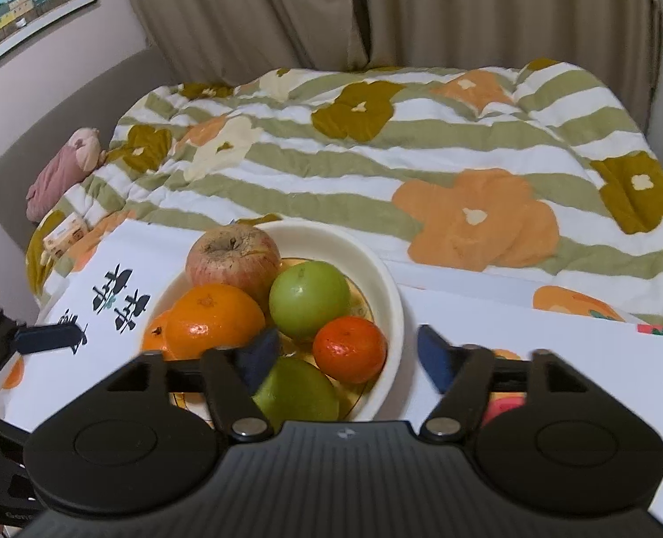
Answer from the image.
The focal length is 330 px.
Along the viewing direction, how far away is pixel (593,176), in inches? 17.7 inches from the camera.
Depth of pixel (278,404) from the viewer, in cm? The depth is 15.0 centimetres.
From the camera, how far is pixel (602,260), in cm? Its depth is about 36.2 centimetres.
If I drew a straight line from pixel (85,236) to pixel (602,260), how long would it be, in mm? About 1214 millimetres apart.
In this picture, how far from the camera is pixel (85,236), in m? About 0.779 metres.
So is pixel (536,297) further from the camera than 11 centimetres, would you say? yes
